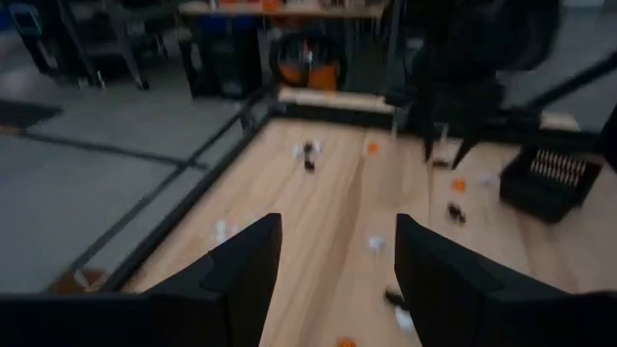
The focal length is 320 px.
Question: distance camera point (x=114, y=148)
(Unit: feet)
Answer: 7.9 feet

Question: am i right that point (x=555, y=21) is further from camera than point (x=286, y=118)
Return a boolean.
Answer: false

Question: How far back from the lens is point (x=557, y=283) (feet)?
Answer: 1.3 feet

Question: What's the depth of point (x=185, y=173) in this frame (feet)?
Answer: 6.9 feet

